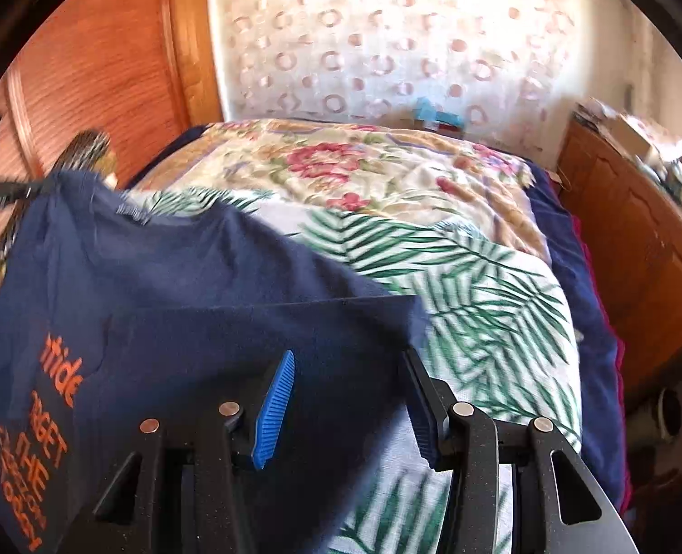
- shallower of the spot at pixel (344, 484) and the spot at pixel (218, 83): the spot at pixel (344, 484)
- line length the spot at pixel (287, 333) to the spot at pixel (344, 484): 7.1 centimetres
- measured distance the spot at pixel (218, 83) to the spot at pixel (139, 375): 229.1 centimetres
- lens-to-spot at pixel (287, 333) distance: 12.8 centimetres
- the spot at pixel (139, 375) distance to camera: 11.7 centimetres
